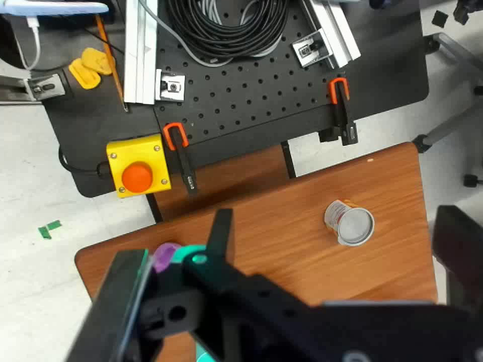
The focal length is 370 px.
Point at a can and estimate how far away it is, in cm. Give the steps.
Location: (350, 223)
Edge pixels: (323, 217), (373, 232)
Size in pixels = √((373 − 323)² + (232 − 217)²) = 52 px
Actual size ≈ 8.6 cm
Depth = focal length × actual size ÷ size in pixels = 370 × 8.6 ÷ 52 = 61.2 cm
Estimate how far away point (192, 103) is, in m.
0.55
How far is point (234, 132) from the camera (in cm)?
57.6
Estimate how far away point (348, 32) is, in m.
0.52
